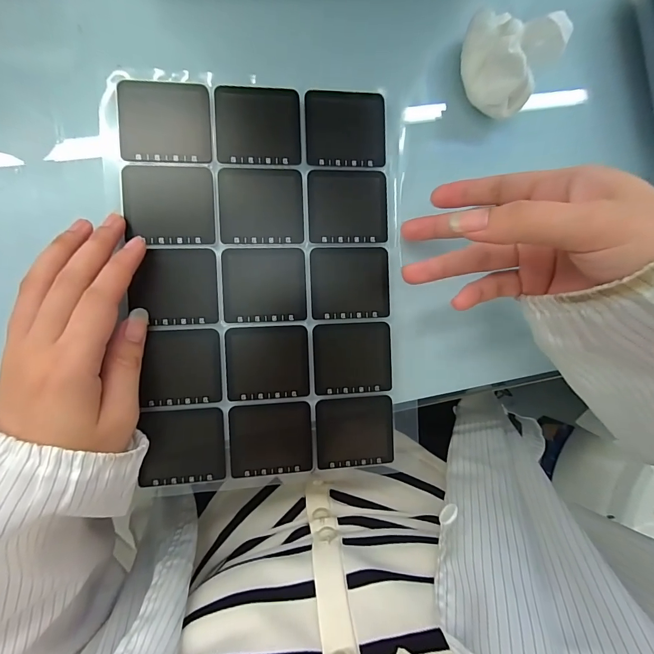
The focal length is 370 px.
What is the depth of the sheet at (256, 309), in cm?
25.2
